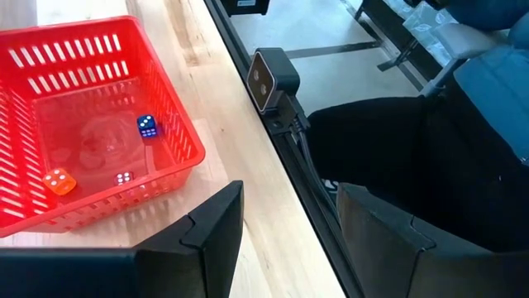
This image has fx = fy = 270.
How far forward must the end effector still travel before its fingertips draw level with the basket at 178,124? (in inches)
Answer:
~3.6 inches
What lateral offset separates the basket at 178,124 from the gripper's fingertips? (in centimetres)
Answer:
left 7.4 centimetres
